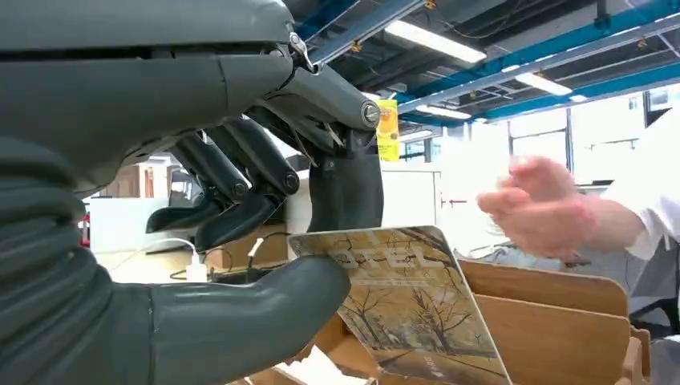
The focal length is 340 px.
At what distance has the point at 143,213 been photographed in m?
1.493

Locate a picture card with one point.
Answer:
[402,301]
